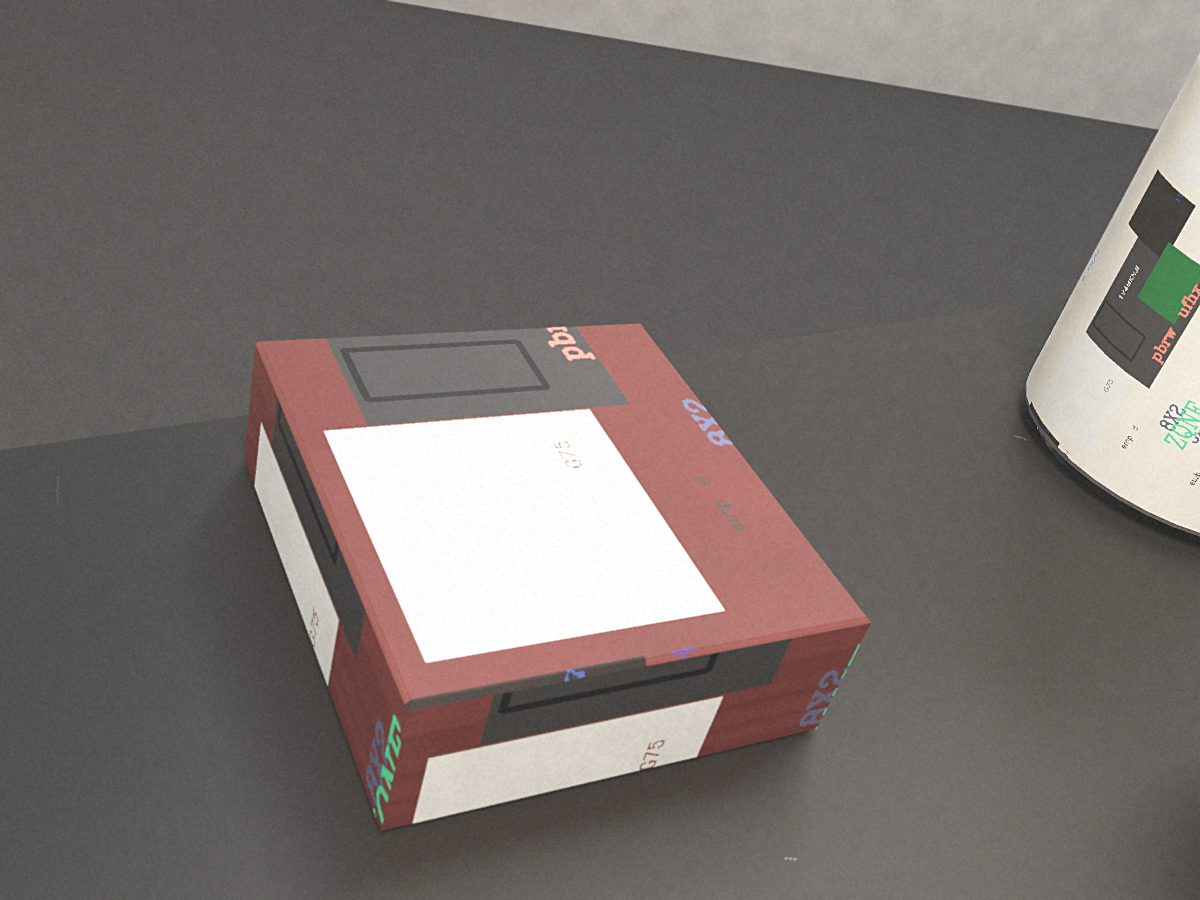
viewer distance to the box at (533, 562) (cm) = 19
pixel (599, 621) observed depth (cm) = 18
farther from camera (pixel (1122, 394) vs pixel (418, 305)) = pixel (418, 305)
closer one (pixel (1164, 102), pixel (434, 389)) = pixel (434, 389)
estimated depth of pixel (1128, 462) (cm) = 28
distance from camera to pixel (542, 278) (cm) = 180
